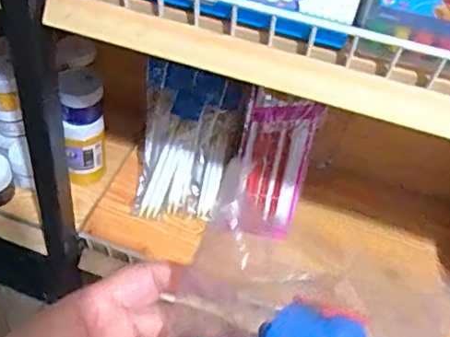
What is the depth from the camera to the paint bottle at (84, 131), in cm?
76.7
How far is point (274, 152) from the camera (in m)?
0.755
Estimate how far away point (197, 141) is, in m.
0.764
